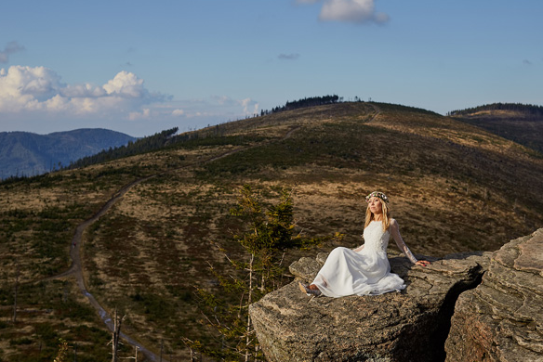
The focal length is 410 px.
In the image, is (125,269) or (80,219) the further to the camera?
(80,219)

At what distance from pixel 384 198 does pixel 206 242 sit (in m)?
45.6

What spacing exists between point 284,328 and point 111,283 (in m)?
37.2

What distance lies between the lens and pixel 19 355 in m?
28.6

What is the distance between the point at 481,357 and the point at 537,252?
3700 mm

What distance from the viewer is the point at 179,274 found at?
4584 centimetres

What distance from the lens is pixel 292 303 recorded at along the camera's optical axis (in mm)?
10519

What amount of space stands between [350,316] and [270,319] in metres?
1.91

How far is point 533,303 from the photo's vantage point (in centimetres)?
927

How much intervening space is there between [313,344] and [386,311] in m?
2.00

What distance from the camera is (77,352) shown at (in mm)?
29356

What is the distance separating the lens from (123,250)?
169 feet

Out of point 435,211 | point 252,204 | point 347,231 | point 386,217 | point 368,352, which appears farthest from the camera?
point 435,211

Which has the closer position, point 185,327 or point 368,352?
point 368,352

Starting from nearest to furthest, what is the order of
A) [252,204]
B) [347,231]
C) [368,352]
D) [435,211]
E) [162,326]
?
1. [368,352]
2. [252,204]
3. [162,326]
4. [347,231]
5. [435,211]

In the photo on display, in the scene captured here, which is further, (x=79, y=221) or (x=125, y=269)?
(x=79, y=221)

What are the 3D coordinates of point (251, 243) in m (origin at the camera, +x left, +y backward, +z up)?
(0.76, -15.38, -2.35)

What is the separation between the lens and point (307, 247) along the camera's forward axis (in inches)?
605

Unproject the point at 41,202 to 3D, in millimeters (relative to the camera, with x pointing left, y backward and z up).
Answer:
(40202, -69665, -3860)

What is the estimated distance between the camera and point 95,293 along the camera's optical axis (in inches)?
1567

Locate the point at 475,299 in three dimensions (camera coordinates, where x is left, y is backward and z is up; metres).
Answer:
(-4.74, -9.97, -2.77)

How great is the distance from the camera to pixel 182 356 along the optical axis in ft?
102

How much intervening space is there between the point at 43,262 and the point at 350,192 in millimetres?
52316
